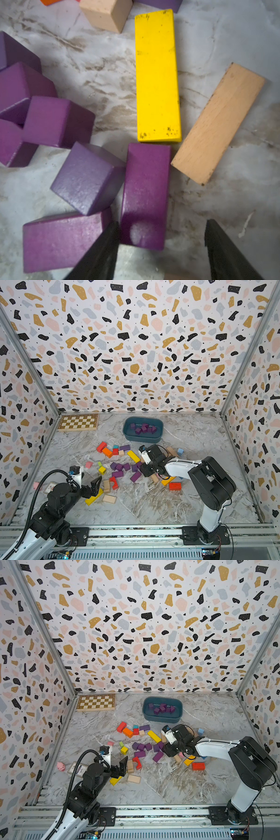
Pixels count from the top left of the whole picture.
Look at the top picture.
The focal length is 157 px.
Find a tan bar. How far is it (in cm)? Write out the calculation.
Pixel: (218, 121)
Endpoints: (186, 176), (248, 69)
Apparent size = sqrt((248 - 186)**2 + (176 - 69)**2) = 124 px
Actual size ~ 7.5 cm
Depth = focal length * actual size / apparent size = 157 * 7.5 / 124 = 9.5 cm
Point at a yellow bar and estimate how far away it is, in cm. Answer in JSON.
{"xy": [157, 75], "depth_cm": 10.9}
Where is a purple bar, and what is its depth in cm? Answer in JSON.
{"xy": [145, 188], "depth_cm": 10.0}
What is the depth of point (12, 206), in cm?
12.6
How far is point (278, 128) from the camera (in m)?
0.107
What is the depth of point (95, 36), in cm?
13.8
